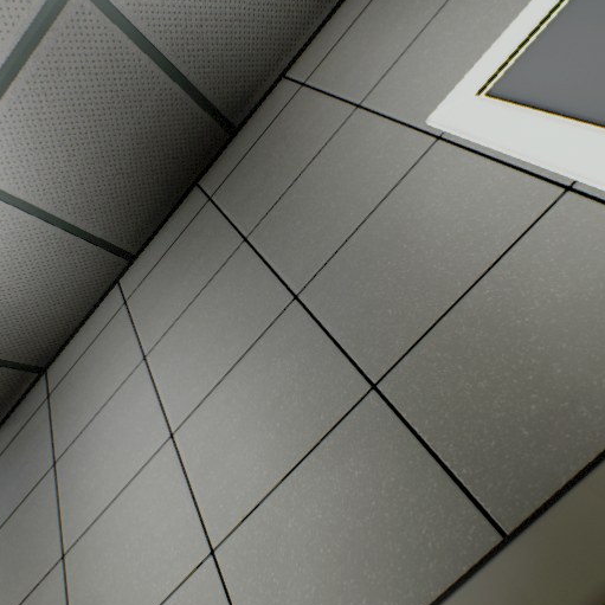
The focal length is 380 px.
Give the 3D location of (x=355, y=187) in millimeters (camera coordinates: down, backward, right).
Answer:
(-481, -1559, 218)

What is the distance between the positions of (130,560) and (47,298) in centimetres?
149

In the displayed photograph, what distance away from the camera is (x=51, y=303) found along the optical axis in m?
2.23

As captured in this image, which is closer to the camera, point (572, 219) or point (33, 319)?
point (572, 219)

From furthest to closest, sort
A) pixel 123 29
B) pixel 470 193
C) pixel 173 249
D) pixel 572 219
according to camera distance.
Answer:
1. pixel 173 249
2. pixel 123 29
3. pixel 470 193
4. pixel 572 219

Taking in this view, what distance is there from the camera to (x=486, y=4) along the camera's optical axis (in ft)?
4.94

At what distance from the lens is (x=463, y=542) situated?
0.99m

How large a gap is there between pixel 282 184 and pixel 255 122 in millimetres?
603

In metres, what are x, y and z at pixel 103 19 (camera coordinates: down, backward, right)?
(-1.25, -1.56, -0.88)

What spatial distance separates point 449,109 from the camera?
4.60 feet

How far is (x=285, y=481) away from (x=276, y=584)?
28cm

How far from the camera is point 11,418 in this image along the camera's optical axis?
2.55 metres

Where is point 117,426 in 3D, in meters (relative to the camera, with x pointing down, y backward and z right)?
(0.61, -1.88, -0.92)

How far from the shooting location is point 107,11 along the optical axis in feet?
5.10

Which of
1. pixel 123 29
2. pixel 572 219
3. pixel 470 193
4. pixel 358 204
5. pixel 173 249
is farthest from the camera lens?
pixel 173 249

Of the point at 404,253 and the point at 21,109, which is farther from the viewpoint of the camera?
the point at 21,109

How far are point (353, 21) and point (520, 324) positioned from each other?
72.1 inches

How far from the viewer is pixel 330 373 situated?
1.34 meters

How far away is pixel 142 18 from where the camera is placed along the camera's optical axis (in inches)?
64.0

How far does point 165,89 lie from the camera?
1.85 meters

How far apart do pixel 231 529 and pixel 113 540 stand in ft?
2.20

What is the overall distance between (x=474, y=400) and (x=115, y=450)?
64.1 inches

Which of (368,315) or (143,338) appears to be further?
(143,338)
